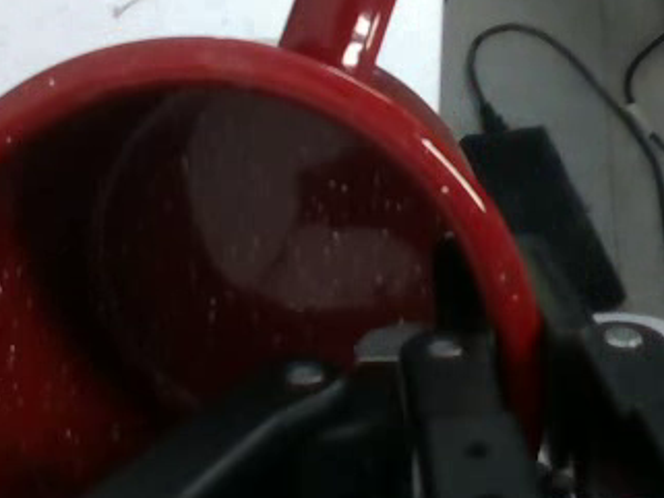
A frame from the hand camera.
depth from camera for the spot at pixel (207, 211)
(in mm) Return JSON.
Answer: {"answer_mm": 237}
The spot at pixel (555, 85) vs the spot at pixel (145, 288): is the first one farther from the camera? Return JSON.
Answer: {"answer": true}
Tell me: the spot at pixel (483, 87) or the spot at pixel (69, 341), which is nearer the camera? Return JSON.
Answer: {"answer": "spot at pixel (69, 341)"}
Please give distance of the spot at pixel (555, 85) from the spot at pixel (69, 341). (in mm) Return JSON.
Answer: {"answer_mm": 1113}
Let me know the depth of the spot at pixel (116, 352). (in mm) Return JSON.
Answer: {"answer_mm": 245}
